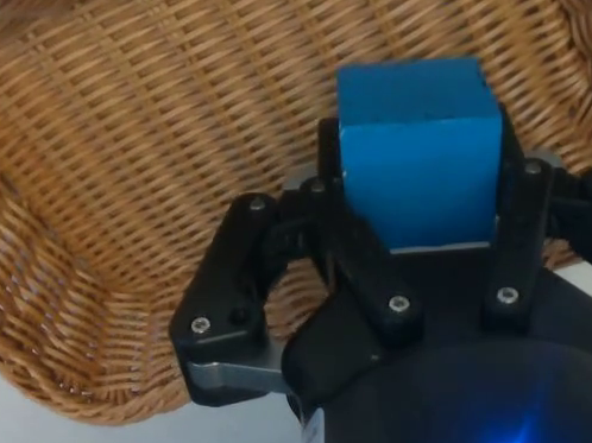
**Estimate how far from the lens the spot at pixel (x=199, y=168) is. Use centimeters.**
The camera is 31.3 cm from the spot at pixel (x=199, y=168).

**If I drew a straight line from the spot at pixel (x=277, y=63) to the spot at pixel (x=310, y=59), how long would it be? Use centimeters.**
Just about 1.3 cm.

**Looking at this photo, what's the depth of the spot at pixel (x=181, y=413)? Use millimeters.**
Maybe 428 mm.

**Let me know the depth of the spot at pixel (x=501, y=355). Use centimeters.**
It's roughly 11.7 cm from the lens.

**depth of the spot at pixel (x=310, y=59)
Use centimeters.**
Its depth is about 28.2 cm.

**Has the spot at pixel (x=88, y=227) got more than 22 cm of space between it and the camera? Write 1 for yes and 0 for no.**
1

